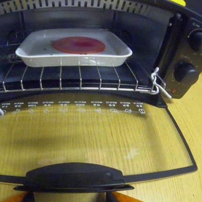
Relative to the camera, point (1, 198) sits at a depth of 11.1 cm.
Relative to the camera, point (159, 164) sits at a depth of 18.2 cm.
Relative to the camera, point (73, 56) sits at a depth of 16.4 cm.
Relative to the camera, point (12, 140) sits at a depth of 17.0 cm.
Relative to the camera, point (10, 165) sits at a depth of 14.4 cm.
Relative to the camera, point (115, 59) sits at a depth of 17.9 cm.
